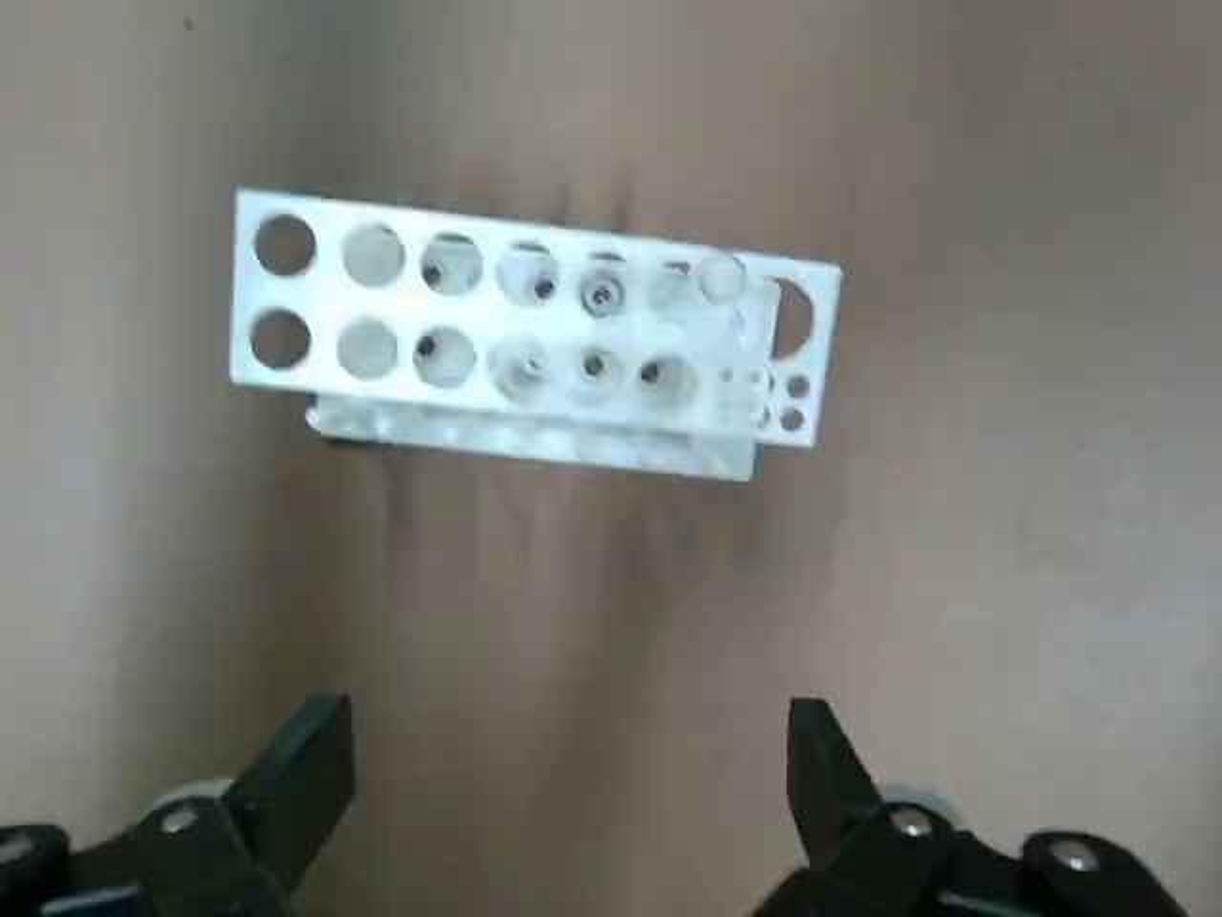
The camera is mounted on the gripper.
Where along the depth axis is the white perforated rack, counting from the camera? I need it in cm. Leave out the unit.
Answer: 27.4
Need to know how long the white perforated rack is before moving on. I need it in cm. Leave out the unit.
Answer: 22.1
